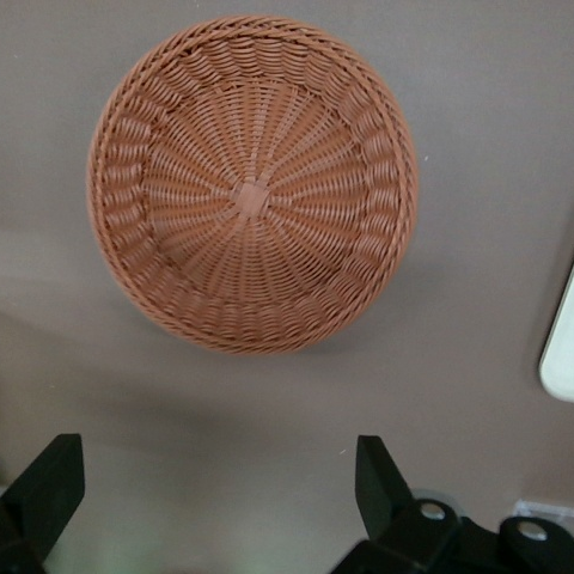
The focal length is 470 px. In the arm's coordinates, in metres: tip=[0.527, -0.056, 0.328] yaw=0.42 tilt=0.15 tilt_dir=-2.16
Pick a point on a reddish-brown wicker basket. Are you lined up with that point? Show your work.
Reddish-brown wicker basket: pixel (254, 182)
Spot straight below the gripper: (282, 268)
Error right in the image: about -0.027 m
Error up in the image: about 0.086 m
Image right, in the arm's axes = (cos(yaw), sin(yaw)) = (cos(0.42), sin(0.42)) = (0.913, 0.408)
Image up, in the arm's axes = (-sin(yaw), cos(yaw)) = (-0.408, 0.913)
Move = error right * image right + error up * image up = -0.027 * (0.913, 0.408) + 0.086 * (-0.408, 0.913) = (-0.060, 0.068) m
Goal = tip + move = (0.527, -0.056) + (-0.060, 0.068) = (0.467, 0.012) m
Length of the move = sqrt((-0.060)^2 + 0.068^2) = 0.091 m
Lined up (within 0.02 m)? 0.091 >= 0.02, so no
